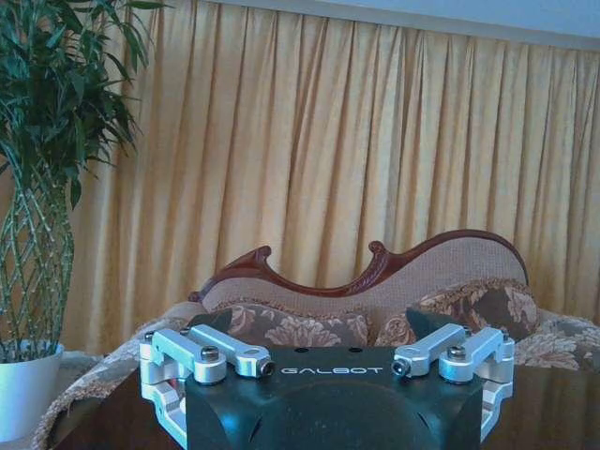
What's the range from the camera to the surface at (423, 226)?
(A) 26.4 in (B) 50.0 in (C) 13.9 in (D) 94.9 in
D
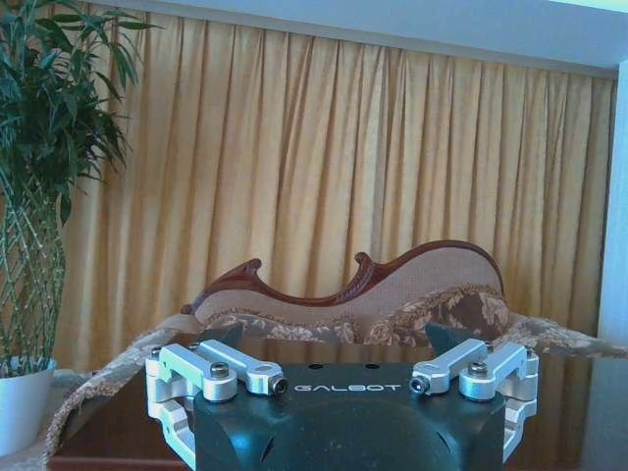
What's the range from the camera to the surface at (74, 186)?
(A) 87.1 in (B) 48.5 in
A
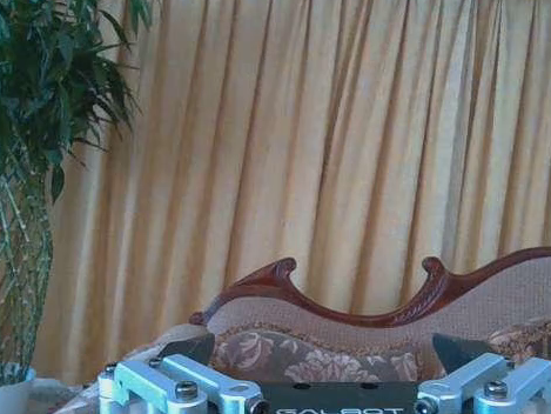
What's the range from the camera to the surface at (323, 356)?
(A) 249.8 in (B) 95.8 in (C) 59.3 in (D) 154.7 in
C
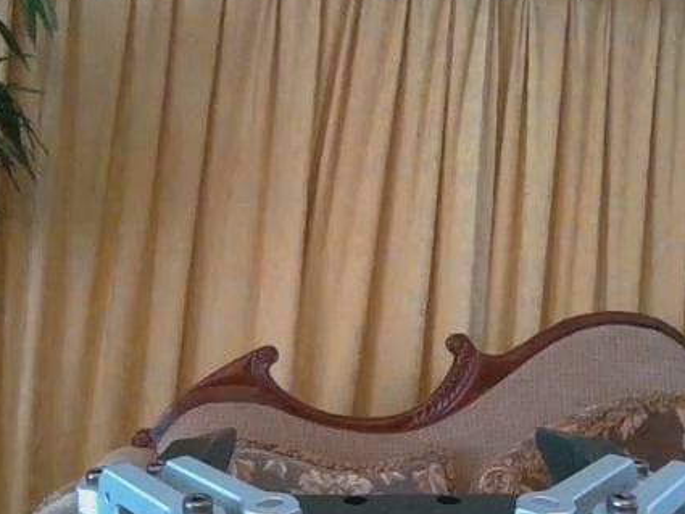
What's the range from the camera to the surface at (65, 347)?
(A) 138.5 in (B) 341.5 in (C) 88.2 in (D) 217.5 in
C
